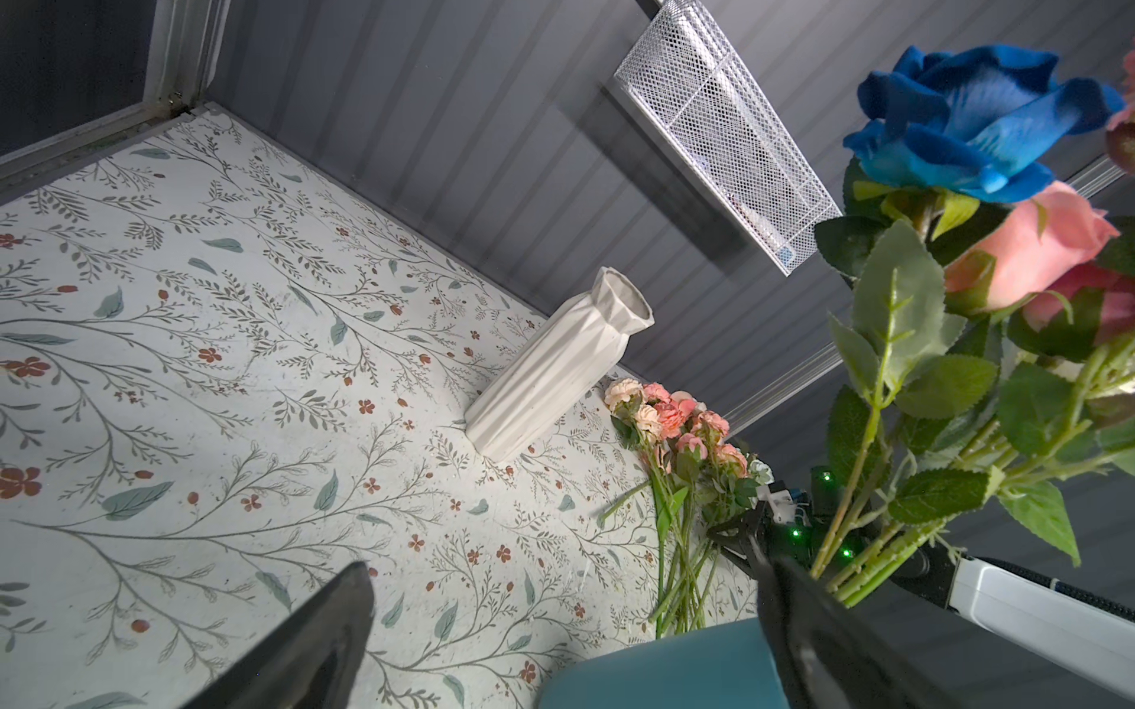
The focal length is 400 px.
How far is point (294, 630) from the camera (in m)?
0.07
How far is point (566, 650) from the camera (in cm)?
39.0
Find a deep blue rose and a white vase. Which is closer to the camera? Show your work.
Deep blue rose: pixel (967, 114), depth ≈ 14.5 cm
White vase: pixel (577, 345), depth ≈ 37.8 cm
Compare the depths: 14.5 < 37.8
Answer: deep blue rose
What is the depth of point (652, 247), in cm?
74.2
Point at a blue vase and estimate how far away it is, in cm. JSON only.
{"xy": [711, 668], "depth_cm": 25.1}
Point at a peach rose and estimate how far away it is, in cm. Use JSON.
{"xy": [1034, 257], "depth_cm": 16.4}
